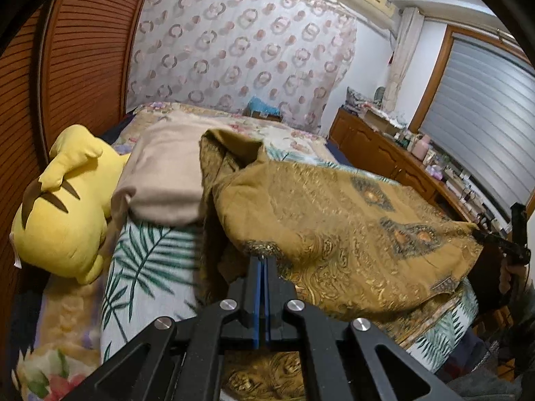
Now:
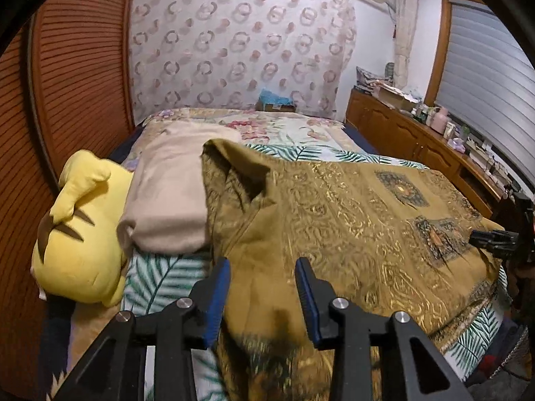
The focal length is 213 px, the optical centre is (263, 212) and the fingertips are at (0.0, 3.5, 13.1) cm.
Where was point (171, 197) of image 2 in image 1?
[169, 174]
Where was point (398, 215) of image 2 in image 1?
[365, 213]
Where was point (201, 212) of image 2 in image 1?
[197, 190]
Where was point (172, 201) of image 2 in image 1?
[170, 178]
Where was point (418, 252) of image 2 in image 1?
[382, 242]
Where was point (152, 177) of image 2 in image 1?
[151, 156]
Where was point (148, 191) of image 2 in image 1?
[147, 167]
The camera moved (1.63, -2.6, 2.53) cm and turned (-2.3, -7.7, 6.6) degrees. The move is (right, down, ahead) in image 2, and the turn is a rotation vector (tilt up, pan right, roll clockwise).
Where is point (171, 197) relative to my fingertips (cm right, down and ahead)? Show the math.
In image 1: (169, 174)
Lens distortion: too large to triangulate
Depth by eye ≈ 20.8 cm
Right of the camera ≈ -9.7 cm
Down from the camera ≈ -1.6 cm
From the fingertips = (right, down, depth) − fingertips = (-9.7, -1.6, 20.8) − (0.0, 3.5, 13.1) = (-9.7, -5.1, 7.7) cm
Between the fingers? no
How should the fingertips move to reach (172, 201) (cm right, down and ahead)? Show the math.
In image 1: (170, 178)
Lens distortion: small
Without the rotation = (170, 178) rotated by (2.3, 7.7, -6.6) degrees = (198, 180)
Disparity in x = 198 − 172 = 26 px
Pixels from centre = 198 − 263 = -65 px
Depth = (focal length × move right − pixels from centre × move ahead) ÷ disparity = (213 × 1.63 − (-65) × 2.53) ÷ 26 = (347.19 − (-164.45)) ÷ 26 = 511.64 ÷ 26 = 19.7 cm
Right of the camera ≈ -9.0 cm
Down from the camera ≈ -1.1 cm
From the fingertips = (right, down, depth) − fingertips = (-9.0, -1.1, 19.7) − (0.0, 3.5, 13.1) = (-9.0, -4.6, 6.6) cm
Between the fingers? no
